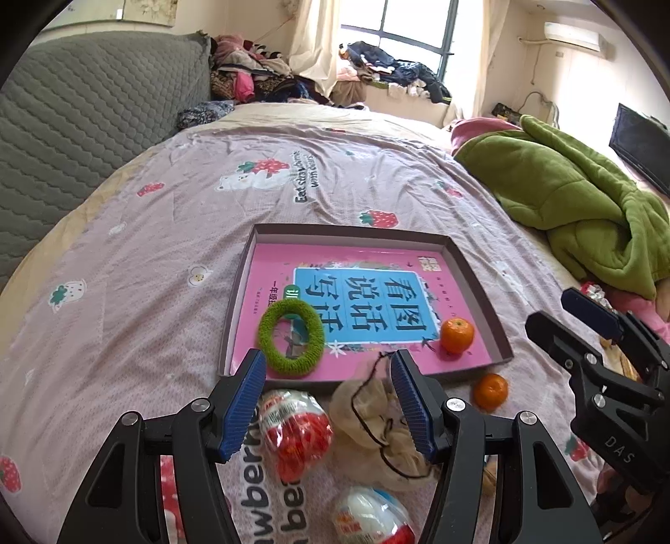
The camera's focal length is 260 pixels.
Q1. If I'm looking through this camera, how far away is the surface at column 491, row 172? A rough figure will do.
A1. around 0.62 m

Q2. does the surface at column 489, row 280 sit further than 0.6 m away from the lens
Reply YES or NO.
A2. NO

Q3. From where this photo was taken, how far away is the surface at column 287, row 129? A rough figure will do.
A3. around 0.72 m

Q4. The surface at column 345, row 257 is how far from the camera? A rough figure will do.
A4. around 0.35 m

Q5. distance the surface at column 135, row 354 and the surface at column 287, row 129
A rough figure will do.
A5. around 0.78 m

